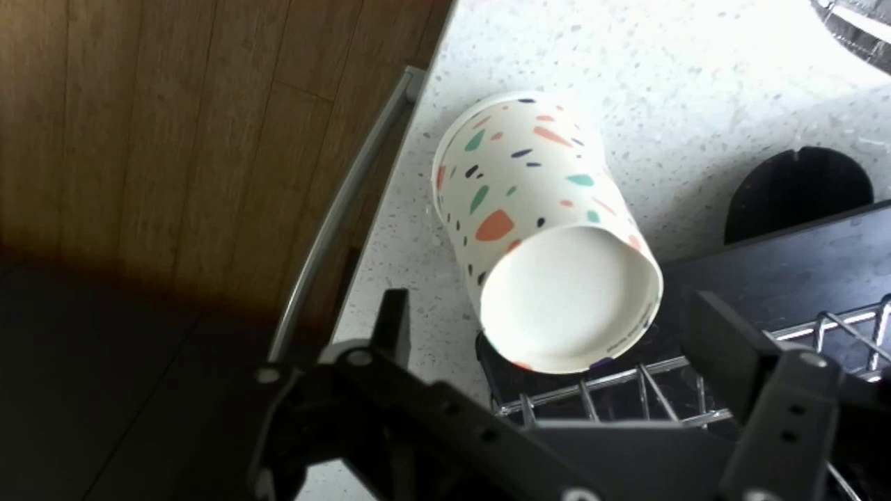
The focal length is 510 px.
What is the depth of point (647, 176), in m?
0.28
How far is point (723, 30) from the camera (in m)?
0.24
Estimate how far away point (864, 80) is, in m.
0.26
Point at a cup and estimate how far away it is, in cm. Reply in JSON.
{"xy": [558, 266], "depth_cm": 17.0}
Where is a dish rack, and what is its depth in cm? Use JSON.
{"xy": [830, 324], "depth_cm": 21.4}
